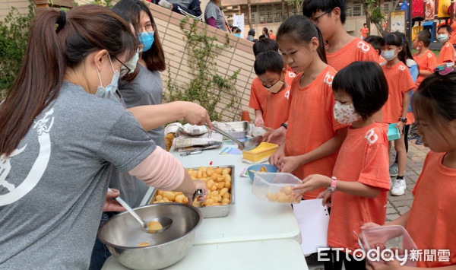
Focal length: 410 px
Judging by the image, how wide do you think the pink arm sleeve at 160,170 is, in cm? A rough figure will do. 12 centimetres
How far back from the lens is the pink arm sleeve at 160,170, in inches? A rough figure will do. 48 inches
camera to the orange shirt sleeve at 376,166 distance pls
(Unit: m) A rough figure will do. 1.56 metres
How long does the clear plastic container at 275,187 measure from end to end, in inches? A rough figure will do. 7 inches
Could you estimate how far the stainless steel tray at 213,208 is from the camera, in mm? 1498 millimetres
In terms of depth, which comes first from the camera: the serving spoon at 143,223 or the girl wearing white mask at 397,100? the serving spoon
